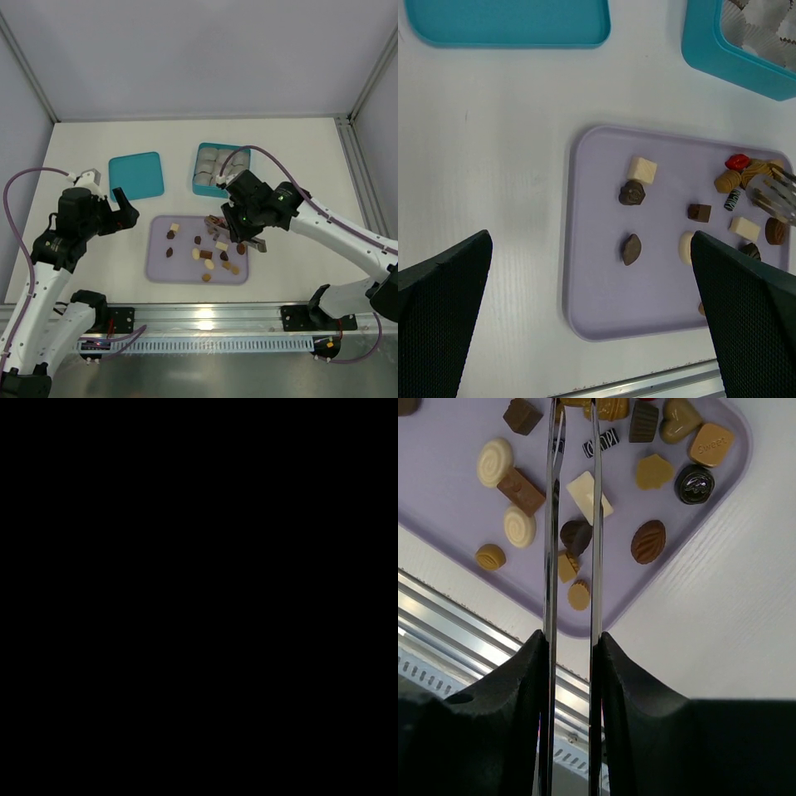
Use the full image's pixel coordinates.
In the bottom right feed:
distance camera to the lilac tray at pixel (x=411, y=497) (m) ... 0.283
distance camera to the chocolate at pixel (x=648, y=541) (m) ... 0.252
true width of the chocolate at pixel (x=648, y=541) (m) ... 0.027
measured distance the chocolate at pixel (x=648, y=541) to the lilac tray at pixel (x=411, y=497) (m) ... 0.208
